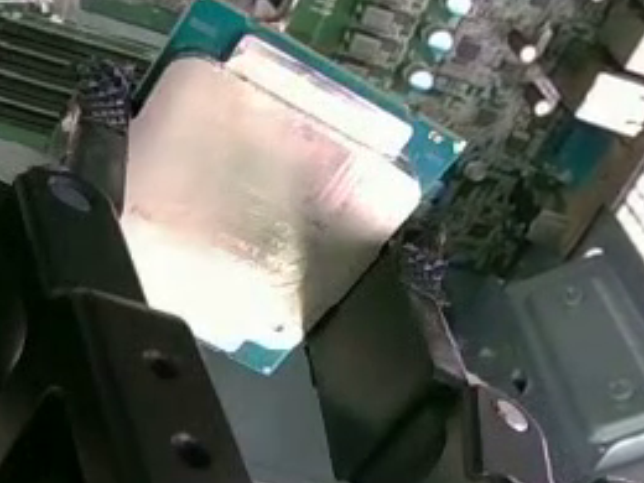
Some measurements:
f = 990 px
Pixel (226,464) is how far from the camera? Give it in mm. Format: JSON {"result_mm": 78}
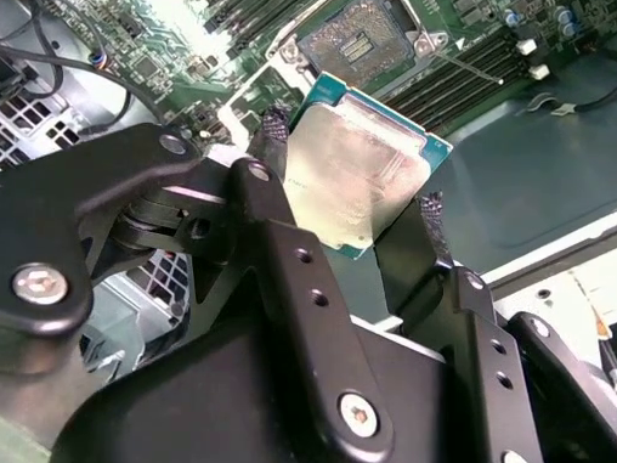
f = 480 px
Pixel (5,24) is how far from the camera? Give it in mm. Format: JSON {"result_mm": 300}
